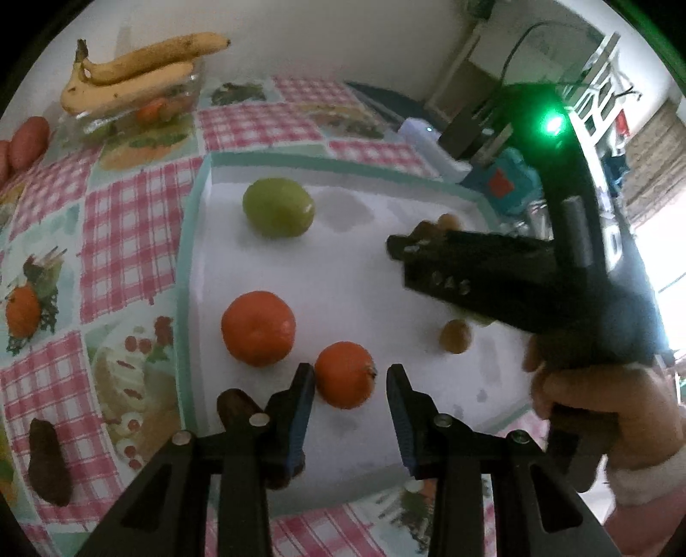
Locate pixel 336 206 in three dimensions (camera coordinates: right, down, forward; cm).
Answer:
(-0.9, -7.9, 21.1)

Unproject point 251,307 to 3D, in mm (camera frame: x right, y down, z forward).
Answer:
(-46, 3, 121)

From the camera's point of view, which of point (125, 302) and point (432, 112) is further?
point (432, 112)

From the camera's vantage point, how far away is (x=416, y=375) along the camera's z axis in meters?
0.17

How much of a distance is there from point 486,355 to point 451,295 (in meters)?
0.13

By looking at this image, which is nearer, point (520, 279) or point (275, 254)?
point (520, 279)

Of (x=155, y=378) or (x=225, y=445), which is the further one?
(x=155, y=378)

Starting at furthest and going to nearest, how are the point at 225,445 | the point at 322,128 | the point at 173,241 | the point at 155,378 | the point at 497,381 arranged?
the point at 322,128 > the point at 497,381 > the point at 173,241 > the point at 155,378 > the point at 225,445

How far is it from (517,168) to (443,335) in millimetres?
295

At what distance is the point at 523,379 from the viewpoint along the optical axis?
20.9 centimetres

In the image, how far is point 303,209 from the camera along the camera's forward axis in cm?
15.8

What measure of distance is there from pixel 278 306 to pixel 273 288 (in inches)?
1.57

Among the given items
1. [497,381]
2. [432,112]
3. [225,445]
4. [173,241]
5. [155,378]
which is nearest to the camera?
[225,445]

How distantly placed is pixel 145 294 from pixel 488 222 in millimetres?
333

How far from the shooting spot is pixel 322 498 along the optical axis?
120mm

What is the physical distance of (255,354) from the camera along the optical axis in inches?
4.68

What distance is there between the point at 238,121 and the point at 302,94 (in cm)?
14.6

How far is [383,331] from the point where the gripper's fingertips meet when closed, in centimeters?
5.5

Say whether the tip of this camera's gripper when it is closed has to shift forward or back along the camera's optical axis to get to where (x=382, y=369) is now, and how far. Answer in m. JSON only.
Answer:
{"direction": "forward", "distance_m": 0.036}

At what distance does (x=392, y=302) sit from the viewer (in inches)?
7.49

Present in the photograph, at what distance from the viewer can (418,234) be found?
0.20 meters

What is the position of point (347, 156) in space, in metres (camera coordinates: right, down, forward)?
(0.000, -0.147, 0.240)

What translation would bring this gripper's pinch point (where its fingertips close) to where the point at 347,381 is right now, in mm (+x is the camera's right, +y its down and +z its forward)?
(0, -1, -24)

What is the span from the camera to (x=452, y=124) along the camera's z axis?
0.865 feet

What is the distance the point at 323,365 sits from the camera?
0.373 feet

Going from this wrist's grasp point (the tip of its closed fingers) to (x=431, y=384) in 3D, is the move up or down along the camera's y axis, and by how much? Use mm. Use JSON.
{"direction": "down", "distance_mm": 25}

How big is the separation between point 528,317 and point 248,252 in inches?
6.45
